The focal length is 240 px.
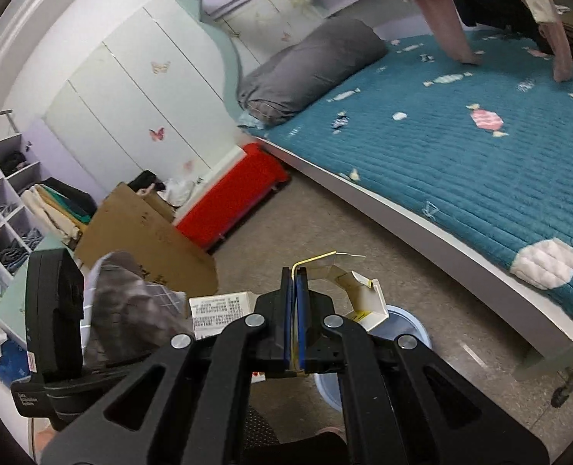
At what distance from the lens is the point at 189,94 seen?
1374 millimetres

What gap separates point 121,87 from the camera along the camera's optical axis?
115.0 cm

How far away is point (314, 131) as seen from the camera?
80.9 centimetres

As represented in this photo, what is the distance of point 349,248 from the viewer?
0.95 m

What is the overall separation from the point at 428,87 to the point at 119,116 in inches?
72.89

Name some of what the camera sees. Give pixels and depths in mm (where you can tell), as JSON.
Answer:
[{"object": "box", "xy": [360, 293], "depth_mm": 138}, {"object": "bin", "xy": [412, 331]}]

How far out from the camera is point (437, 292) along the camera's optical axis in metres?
0.60

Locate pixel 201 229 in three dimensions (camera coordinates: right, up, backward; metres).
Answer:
(-0.565, 0.012, -1.511)

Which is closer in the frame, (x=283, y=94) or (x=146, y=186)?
(x=283, y=94)

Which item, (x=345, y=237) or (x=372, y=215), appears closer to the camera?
(x=372, y=215)

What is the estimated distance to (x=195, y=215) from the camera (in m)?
1.46

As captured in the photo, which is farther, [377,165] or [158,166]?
[158,166]

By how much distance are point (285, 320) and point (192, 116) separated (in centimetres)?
175.9

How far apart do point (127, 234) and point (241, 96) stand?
3.673 ft

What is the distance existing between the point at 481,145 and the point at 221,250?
61.07 inches

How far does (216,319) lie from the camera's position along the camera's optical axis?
171 millimetres

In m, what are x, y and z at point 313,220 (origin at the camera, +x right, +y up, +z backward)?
(0.138, 0.058, -1.200)

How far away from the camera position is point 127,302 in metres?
0.32
